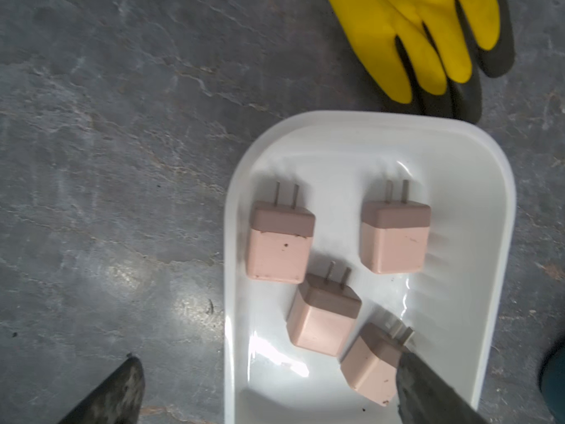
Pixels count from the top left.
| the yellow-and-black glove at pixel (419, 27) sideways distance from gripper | right: 9.7 centimeters |
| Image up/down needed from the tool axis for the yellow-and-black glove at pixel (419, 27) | up |
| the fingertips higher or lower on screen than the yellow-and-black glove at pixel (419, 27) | lower |
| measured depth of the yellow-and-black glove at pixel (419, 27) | 17.6 centimeters |
